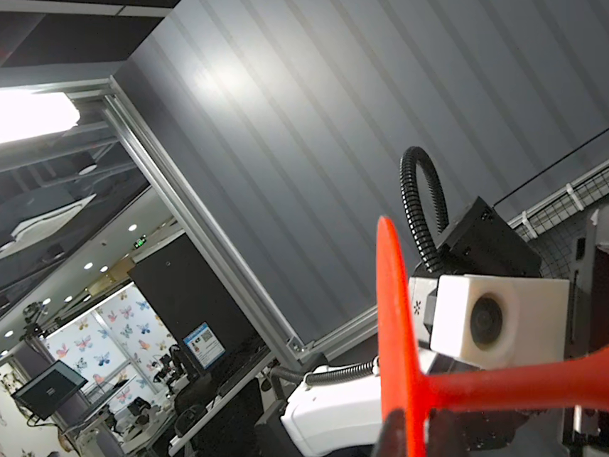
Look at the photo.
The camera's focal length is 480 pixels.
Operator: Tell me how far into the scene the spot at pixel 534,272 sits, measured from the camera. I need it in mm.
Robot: roughly 284 mm
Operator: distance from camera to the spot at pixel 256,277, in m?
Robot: roughly 0.874 m
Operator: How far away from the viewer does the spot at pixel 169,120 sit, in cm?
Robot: roughly 84.4 cm
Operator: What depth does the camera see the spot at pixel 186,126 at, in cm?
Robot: roughly 83.4 cm
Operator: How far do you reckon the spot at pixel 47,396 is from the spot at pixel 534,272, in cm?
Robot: roughly 348.6 cm
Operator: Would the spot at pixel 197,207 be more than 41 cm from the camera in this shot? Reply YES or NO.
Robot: YES
